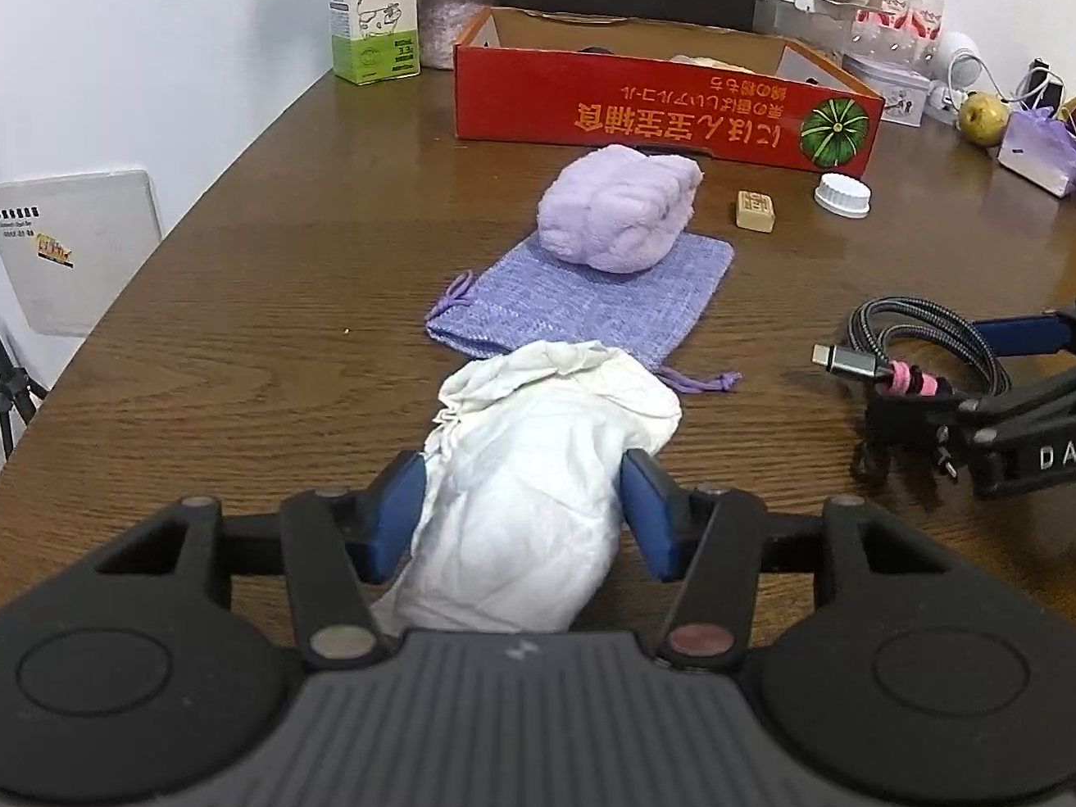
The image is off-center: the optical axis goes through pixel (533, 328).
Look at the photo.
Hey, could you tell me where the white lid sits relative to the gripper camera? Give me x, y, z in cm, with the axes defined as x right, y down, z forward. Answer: (21.2, -7.9, 36.4)
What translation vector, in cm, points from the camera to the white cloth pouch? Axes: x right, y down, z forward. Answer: (0.1, 3.9, 13.1)
